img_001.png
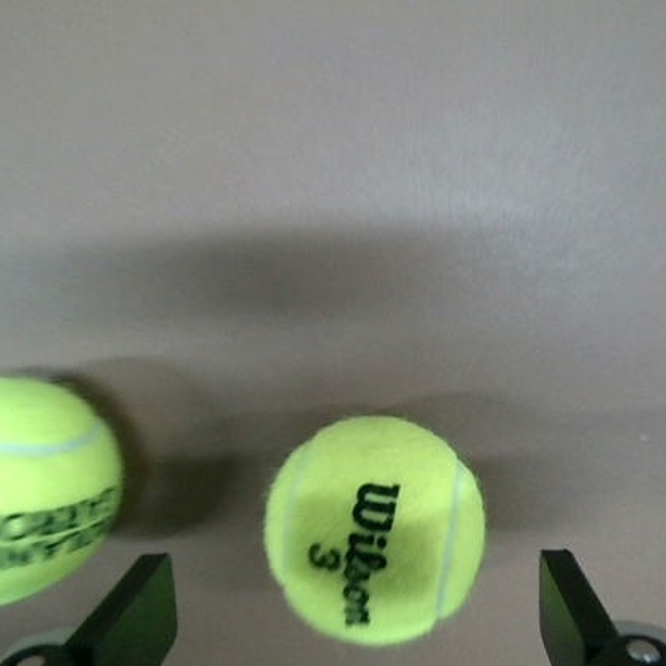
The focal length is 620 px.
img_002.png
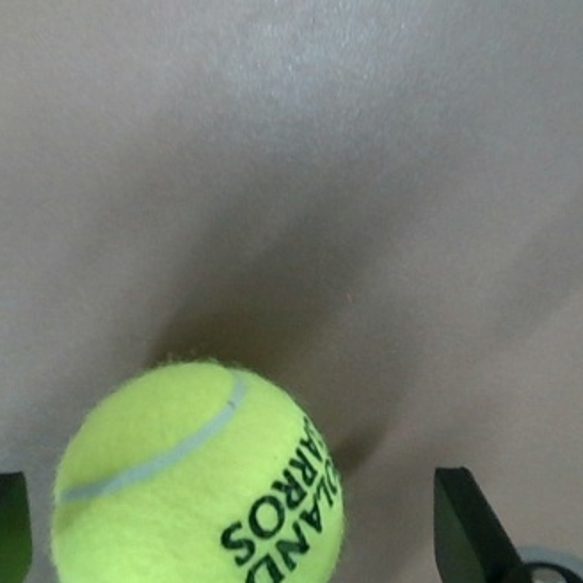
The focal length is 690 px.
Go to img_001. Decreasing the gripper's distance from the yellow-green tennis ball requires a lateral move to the left.
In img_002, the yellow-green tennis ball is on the left.
